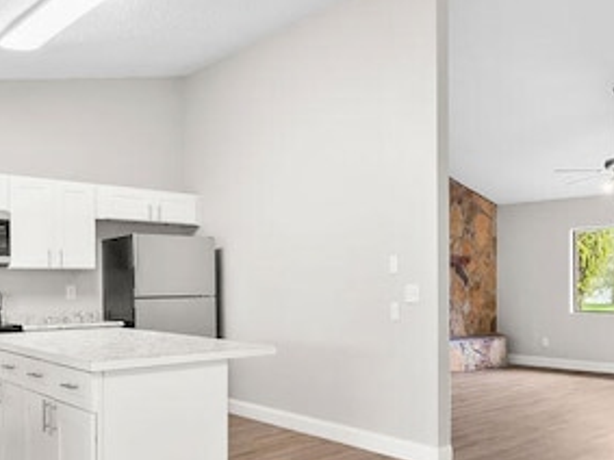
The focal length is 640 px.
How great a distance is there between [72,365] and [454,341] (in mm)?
7002

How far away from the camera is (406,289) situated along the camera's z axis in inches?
170

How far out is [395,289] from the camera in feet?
14.4

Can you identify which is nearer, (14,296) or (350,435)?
(350,435)

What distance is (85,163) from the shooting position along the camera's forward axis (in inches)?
252

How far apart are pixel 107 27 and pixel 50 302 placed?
8.11 ft

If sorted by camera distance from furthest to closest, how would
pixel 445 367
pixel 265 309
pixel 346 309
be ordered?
1. pixel 265 309
2. pixel 346 309
3. pixel 445 367

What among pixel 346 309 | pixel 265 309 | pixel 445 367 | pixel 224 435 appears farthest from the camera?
pixel 265 309

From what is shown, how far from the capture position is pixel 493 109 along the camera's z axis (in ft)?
23.1

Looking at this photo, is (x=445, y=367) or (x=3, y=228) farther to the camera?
(x=3, y=228)

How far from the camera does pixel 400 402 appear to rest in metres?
4.27

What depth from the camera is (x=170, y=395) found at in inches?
112

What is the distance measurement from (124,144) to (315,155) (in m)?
2.41

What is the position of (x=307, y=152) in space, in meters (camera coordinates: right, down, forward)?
(0.03, -0.60, 5.26)

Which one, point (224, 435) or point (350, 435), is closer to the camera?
point (224, 435)

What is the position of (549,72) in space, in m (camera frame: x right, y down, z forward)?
(2.31, -1.46, 6.00)

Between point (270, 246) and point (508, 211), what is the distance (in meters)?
5.57

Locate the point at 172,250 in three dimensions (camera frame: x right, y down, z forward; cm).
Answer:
(-118, 21, 598)

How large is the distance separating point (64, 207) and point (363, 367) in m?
3.01

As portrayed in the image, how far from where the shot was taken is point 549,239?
30.5 ft

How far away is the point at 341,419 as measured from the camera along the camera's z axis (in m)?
4.70

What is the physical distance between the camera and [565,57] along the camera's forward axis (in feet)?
18.7

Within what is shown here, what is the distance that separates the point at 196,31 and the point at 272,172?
1243 millimetres
